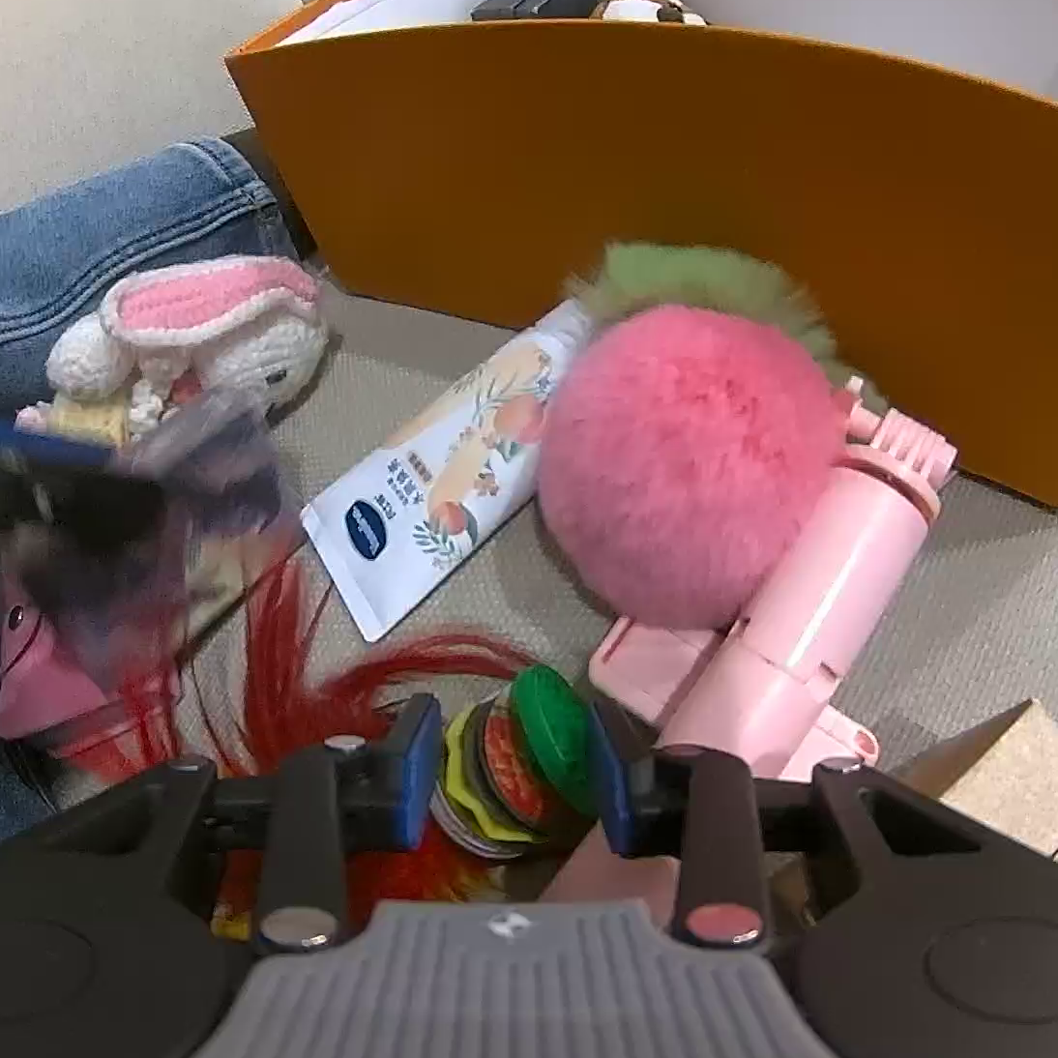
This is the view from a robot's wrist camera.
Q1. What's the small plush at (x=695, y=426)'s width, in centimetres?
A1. 7 cm

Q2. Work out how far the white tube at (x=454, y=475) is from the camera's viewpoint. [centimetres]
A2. 23 cm

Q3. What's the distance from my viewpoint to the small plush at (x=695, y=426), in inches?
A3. 6 in

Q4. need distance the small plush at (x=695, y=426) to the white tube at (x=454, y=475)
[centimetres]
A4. 9 cm

